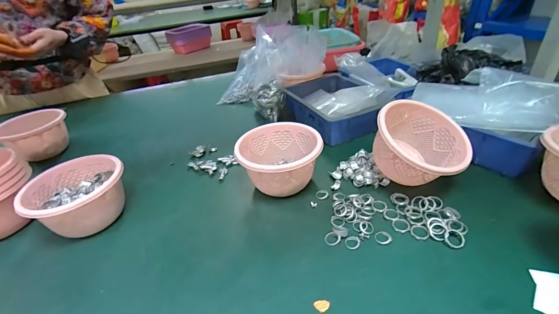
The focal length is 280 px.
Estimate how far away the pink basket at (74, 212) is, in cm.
48.5
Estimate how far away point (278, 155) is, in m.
0.468
